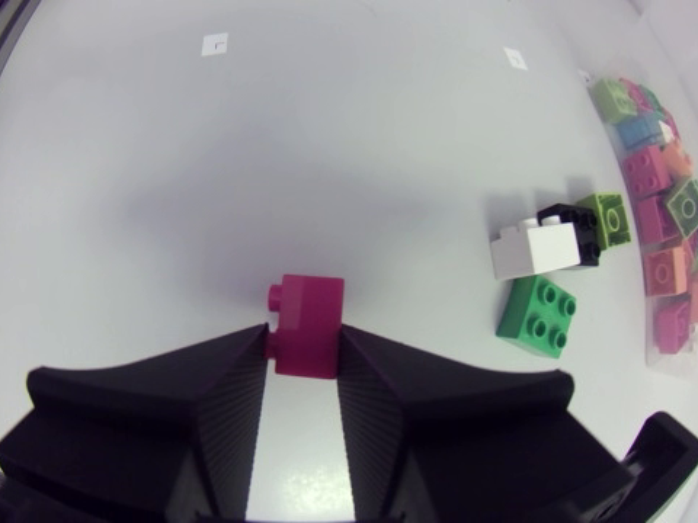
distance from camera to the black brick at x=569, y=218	14.1cm
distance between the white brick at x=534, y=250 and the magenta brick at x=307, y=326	9.6cm
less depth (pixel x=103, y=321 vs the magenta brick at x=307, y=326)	the magenta brick at x=307, y=326
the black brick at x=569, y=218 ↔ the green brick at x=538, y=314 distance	5.2cm
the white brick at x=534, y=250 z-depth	12.3cm
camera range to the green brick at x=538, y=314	13.3cm
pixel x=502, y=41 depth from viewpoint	18.0cm
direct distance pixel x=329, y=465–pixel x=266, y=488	3.2cm
